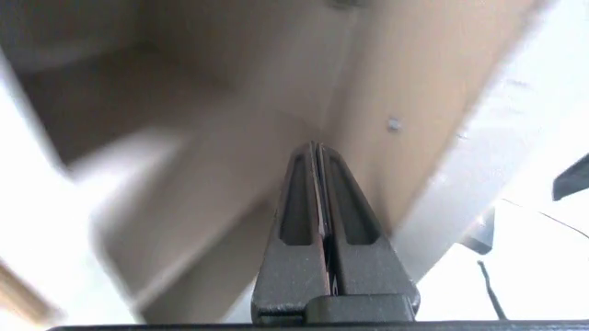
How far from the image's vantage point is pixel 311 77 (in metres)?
0.508

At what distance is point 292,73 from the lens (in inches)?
20.49

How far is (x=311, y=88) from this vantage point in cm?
52.0

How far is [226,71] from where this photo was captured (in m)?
0.588
